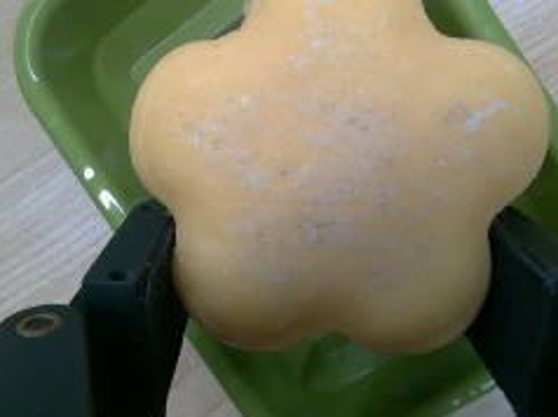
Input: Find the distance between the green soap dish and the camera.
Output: 5.3 inches
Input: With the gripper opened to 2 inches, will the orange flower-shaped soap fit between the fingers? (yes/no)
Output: No
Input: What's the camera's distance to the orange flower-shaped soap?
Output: 2.9 inches
